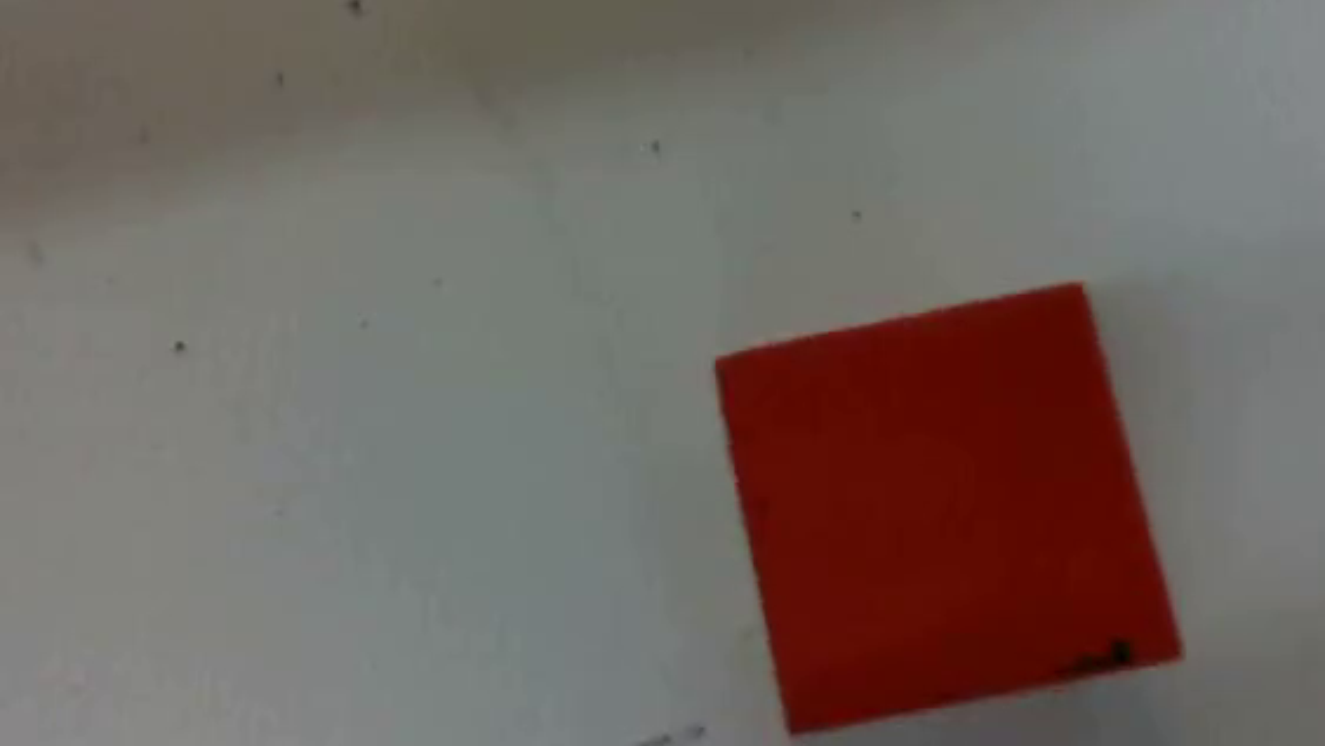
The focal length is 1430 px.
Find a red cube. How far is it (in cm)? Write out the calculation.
Position in the image: (942, 509)
Edge pixels: (908, 315), (985, 695)
Span in the image = sqrt((985 - 908)^2 + (695 - 315)^2) = 388 px
Real span: about 4.8 cm
Depth = focal length * real span / span in the image = 1430 * 4.8 / 388 = 17.7 cm
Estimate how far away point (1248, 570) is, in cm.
22.7
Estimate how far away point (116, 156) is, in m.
0.236
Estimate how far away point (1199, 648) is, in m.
0.225
